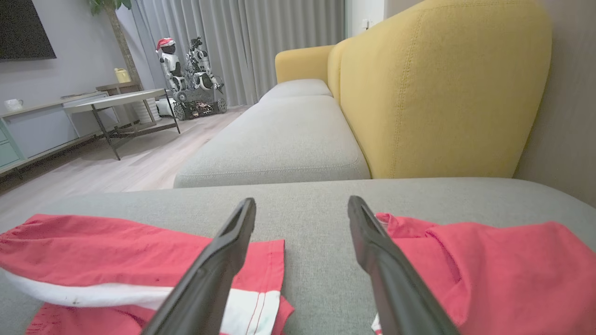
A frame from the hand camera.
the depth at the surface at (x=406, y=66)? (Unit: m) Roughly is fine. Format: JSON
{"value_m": 0.44}

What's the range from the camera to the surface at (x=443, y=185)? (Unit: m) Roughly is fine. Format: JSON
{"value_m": 0.39}

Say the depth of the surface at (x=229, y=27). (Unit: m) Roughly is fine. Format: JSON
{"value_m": 3.19}

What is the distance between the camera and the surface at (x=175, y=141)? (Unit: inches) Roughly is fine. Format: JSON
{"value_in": 87}

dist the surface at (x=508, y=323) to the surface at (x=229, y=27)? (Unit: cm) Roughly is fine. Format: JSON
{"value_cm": 399}

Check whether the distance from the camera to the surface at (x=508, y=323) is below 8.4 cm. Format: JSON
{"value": false}

